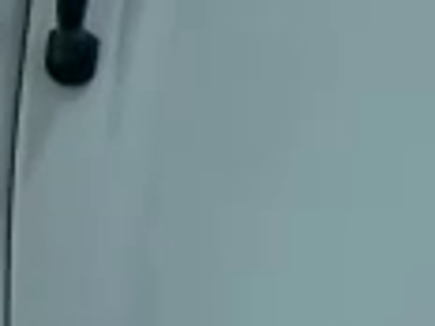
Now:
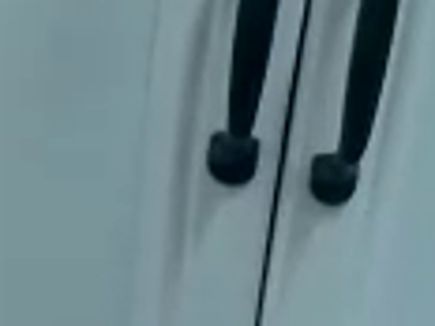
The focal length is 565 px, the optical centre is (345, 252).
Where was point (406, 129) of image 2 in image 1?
[153, 6]
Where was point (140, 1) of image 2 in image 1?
out of view
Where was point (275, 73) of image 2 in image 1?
out of view
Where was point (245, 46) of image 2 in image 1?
out of view
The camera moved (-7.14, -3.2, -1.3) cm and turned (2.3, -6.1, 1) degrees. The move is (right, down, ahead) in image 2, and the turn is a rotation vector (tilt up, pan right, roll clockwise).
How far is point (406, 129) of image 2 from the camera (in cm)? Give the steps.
In image 1: (153, 6)
Lens distortion: too large to triangulate
Depth ~ 20.6 cm
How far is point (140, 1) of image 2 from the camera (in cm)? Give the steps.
In image 1: out of view, so can't triangulate
Depth ~ 17.7 cm
